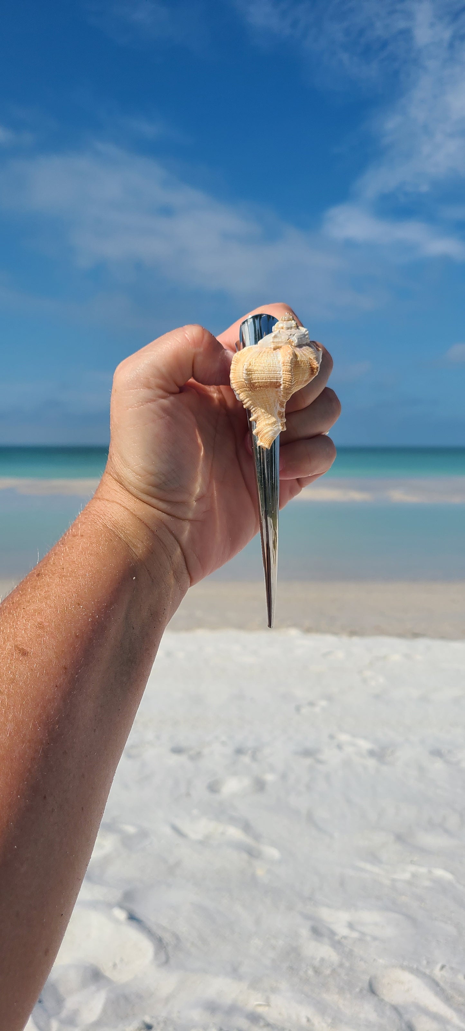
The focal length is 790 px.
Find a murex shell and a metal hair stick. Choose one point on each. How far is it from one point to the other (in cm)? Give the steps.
Murex shell: pixel (274, 375), depth ≈ 34.5 cm
Metal hair stick: pixel (265, 474), depth ≈ 37.9 cm
Gap in the image plane ≈ 4.1 cm
Depth gap = 37.9 - 34.5 = 3.4 cm
Straight-line distance = √(gap in the image plane² + depth gap²) = √(4.1² + 3.4²) = 5.3 cm
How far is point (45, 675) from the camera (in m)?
0.300
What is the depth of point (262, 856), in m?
0.521
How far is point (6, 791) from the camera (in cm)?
27.3
